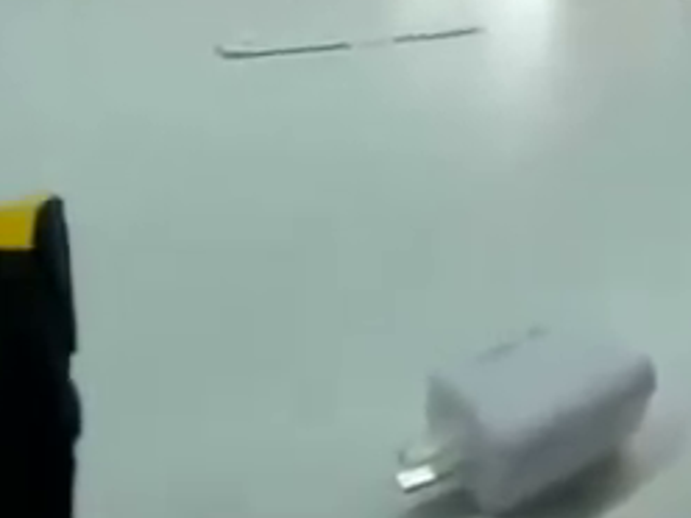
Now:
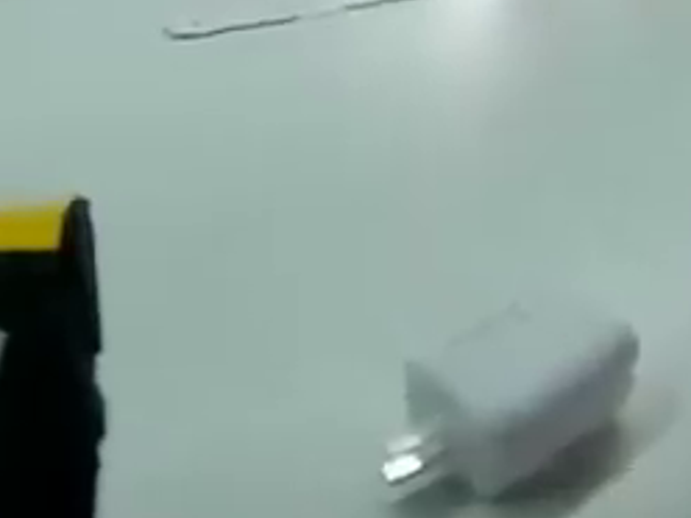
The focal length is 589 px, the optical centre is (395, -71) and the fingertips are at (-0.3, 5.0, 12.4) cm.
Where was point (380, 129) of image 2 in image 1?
[422, 161]
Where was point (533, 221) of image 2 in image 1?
[564, 257]
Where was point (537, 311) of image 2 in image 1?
[557, 334]
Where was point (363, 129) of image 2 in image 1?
[405, 160]
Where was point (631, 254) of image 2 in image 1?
[653, 286]
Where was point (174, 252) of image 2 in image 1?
[201, 265]
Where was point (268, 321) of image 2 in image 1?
[292, 336]
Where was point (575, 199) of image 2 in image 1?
[607, 238]
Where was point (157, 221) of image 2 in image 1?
[182, 232]
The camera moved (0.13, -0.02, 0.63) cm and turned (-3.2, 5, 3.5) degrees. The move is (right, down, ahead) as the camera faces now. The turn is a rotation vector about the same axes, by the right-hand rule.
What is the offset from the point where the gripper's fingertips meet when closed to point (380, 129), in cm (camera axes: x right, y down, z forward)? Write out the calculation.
Same point in image 1: (422, 161)
Lens distortion: small
Without the rotation = (422, 161) rotated by (3.2, -5, -3.5) degrees = (383, 123)
Disparity in y = 123 − 129 = -6 px, too small to triangulate
Estimated depth ≈ 32.0 cm
Right of the camera ≈ -0.8 cm
Down from the camera ≈ 11.3 cm
Offset = (right, down, depth) − fingertips = (-0.8, 11.3, 32.0) − (-0.3, 5.0, 12.4) = (-0.5, 6.3, 19.6) cm
Between the fingers? no
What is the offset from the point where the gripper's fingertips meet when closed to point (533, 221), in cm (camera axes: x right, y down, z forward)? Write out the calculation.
Same point in image 1: (564, 257)
Lens distortion: too large to triangulate
Estimated depth ≈ 21.5 cm
Right of the camera ≈ 5.7 cm
Down from the camera ≈ 11.9 cm
Offset = (right, down, depth) − fingertips = (5.7, 11.9, 21.5) − (-0.3, 5.0, 12.4) = (6.0, 6.9, 9.1) cm
Between the fingers? no
